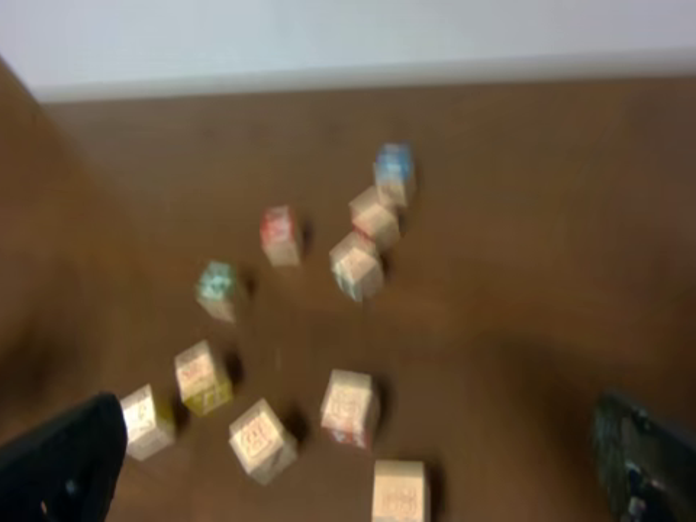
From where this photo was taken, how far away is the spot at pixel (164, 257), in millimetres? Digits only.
504
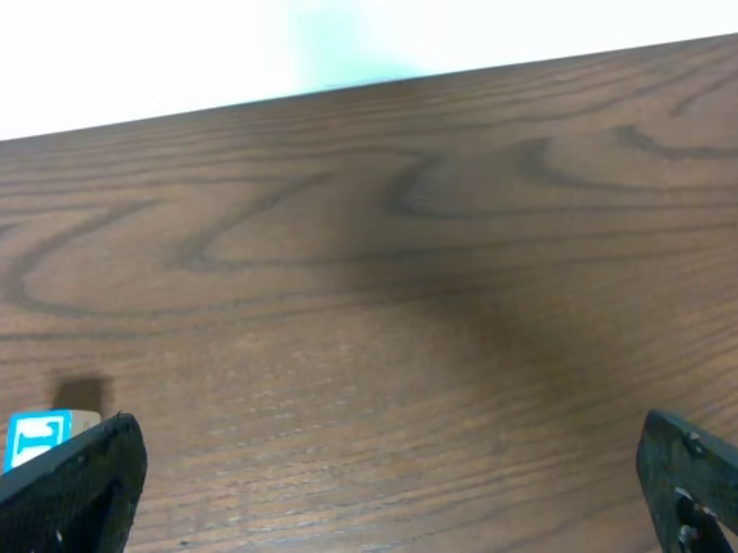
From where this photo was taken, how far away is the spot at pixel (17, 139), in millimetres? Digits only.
336
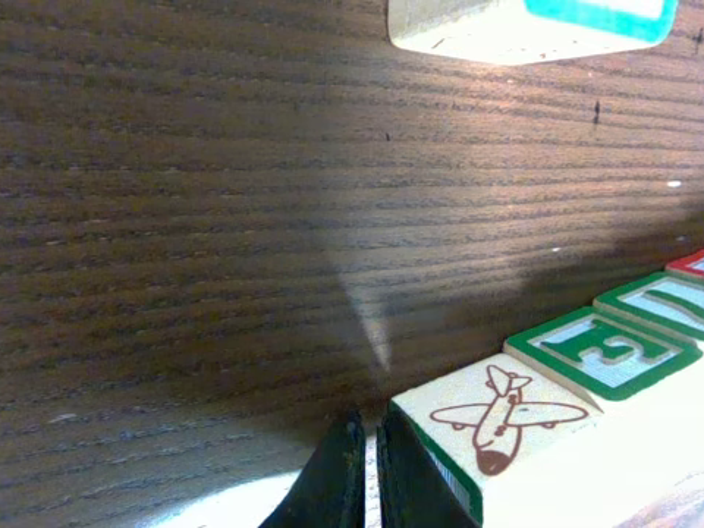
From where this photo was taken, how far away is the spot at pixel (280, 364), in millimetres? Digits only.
85
